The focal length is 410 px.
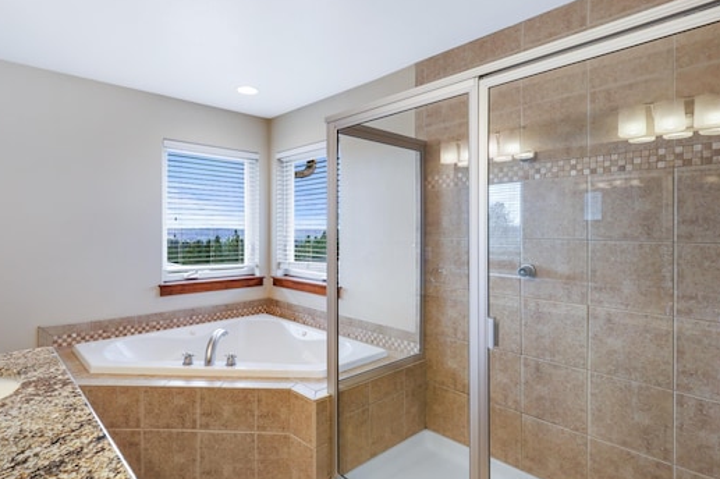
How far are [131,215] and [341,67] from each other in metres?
1.80

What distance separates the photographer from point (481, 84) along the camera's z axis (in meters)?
1.50

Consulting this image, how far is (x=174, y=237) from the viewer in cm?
314

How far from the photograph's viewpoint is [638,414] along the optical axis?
5.99 ft

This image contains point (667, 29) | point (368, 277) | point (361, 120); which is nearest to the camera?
point (667, 29)

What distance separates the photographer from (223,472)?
6.81 feet

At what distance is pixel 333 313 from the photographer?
2.10 metres

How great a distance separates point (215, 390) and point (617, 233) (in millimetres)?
2030

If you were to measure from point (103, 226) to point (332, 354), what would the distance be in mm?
1865

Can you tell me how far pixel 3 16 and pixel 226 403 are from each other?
2.17 metres

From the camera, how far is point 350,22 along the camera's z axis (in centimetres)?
201

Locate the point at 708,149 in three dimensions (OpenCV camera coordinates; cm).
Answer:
(126, -33, 155)

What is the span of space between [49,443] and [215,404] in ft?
4.57

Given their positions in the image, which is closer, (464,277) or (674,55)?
(674,55)

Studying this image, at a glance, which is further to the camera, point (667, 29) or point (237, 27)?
point (237, 27)

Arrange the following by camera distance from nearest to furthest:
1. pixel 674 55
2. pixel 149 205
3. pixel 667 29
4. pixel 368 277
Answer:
pixel 667 29 < pixel 674 55 < pixel 368 277 < pixel 149 205

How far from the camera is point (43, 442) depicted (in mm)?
743

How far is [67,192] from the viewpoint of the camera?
2.55 metres

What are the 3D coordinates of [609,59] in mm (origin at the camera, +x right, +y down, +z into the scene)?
(910, -663, 1537)

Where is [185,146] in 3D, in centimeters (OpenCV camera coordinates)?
(-138, -73, 313)

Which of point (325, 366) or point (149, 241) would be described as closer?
point (325, 366)

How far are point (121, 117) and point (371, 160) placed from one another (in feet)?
5.99

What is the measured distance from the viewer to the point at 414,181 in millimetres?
2438
